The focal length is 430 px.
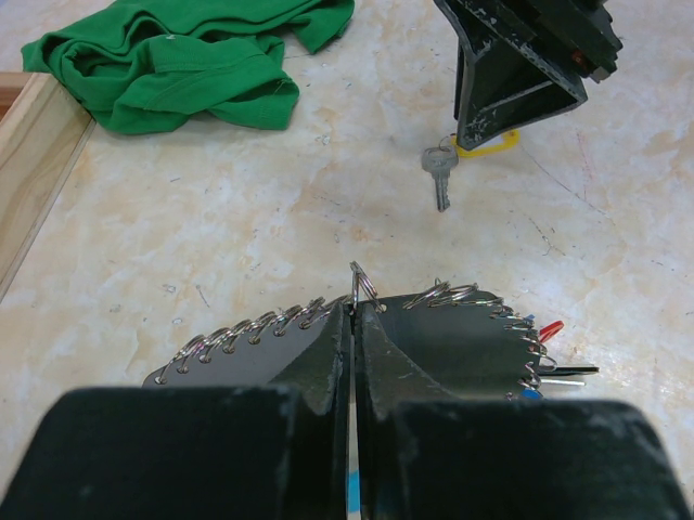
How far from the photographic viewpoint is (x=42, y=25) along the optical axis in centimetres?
44.0

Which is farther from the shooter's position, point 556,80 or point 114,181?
point 114,181

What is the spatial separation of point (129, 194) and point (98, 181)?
0.034 metres

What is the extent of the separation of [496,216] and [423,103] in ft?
0.367

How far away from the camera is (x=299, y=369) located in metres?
0.089

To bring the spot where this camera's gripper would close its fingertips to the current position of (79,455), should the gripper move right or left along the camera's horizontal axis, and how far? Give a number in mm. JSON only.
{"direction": "left", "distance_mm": 21}

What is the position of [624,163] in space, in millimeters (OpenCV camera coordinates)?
(182, -65, 281)

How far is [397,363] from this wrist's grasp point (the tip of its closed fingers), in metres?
0.057

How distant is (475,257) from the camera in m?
0.264

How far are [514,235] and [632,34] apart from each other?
0.212 meters

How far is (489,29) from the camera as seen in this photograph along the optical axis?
0.635 feet

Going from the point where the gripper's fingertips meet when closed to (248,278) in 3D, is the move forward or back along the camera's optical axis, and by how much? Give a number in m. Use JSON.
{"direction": "forward", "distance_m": 0.128}

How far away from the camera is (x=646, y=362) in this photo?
22.5 cm

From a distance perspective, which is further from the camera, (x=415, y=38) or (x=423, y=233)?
(x=415, y=38)

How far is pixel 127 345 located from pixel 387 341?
0.222 meters

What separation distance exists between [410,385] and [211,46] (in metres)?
0.312

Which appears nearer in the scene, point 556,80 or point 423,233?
point 556,80

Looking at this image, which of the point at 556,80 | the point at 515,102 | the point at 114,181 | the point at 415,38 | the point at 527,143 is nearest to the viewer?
the point at 556,80

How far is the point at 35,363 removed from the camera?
269mm

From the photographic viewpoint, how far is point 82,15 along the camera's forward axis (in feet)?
1.441

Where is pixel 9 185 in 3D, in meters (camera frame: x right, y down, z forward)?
(-0.240, -0.052, 0.293)

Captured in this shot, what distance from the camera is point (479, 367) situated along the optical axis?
17.1cm

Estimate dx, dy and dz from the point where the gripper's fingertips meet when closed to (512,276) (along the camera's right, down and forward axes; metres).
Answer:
(0.096, -0.009, 0.107)

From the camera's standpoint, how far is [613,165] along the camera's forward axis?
0.281 m

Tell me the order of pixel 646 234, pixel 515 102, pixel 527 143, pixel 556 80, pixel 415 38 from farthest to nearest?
pixel 415 38 → pixel 527 143 → pixel 646 234 → pixel 515 102 → pixel 556 80

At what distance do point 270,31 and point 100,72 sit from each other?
0.147 meters

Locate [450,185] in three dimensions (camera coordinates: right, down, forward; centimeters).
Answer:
(6.7, -5.1, 29.0)
